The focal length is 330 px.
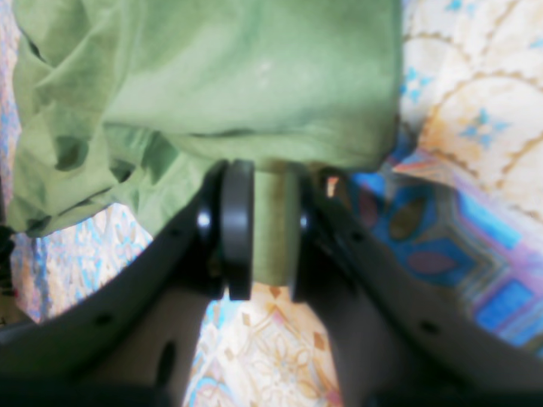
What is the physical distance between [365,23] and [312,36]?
1.8cm

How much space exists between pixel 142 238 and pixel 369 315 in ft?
0.82

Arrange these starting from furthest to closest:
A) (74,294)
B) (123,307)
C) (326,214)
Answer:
(74,294)
(326,214)
(123,307)

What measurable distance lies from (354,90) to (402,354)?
0.09 metres

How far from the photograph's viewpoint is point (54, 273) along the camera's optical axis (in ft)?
1.59

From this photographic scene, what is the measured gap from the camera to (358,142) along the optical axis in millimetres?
122

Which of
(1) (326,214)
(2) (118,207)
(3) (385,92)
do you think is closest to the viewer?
(1) (326,214)

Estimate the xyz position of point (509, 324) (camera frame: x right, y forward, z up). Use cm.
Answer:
(7.4, 10.4, -3.8)

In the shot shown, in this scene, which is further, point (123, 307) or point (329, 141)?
point (329, 141)

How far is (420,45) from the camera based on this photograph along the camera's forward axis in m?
0.11

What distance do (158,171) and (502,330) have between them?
0.19 metres

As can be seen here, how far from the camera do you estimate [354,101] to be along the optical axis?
117 millimetres

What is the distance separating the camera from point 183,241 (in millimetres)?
80

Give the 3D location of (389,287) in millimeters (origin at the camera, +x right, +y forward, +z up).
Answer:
(23, 66, -17)

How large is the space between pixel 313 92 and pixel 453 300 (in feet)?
0.29

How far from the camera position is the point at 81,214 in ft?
1.17

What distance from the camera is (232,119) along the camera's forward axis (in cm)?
14.0

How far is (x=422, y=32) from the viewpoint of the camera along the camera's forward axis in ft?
0.37

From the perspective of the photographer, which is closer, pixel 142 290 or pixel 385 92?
pixel 142 290

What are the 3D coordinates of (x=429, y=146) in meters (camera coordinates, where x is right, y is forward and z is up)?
(0.055, 0.115, 0.020)

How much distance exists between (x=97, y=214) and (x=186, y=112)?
0.24 m

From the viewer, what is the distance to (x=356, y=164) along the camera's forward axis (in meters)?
0.13
